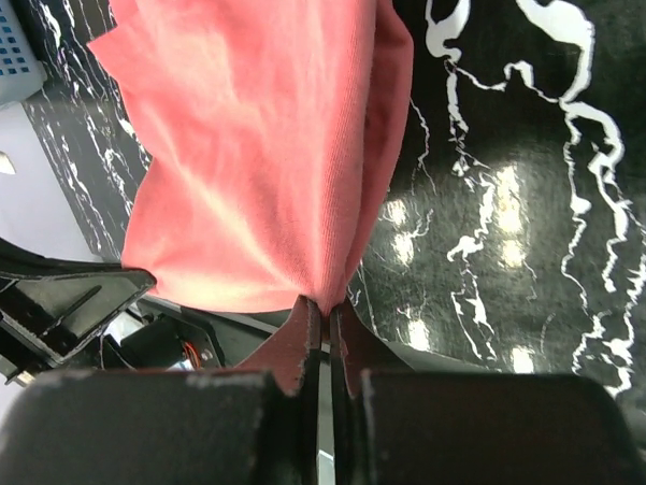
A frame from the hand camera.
The camera is separated from the surface at [554, 215] by eighteen centimetres.
The real-world distance between the surface at [564, 59] and the surface at [24, 162] is approximately seventy-six centimetres.
Of the two, the surface at [204, 109] and the surface at [381, 94], the one nearest the camera is the surface at [381, 94].
The surface at [24, 162] appears at a camera distance of sixty-six centimetres.
For the surface at [558, 44] versus the surface at [514, 258], closer to the camera is the surface at [558, 44].
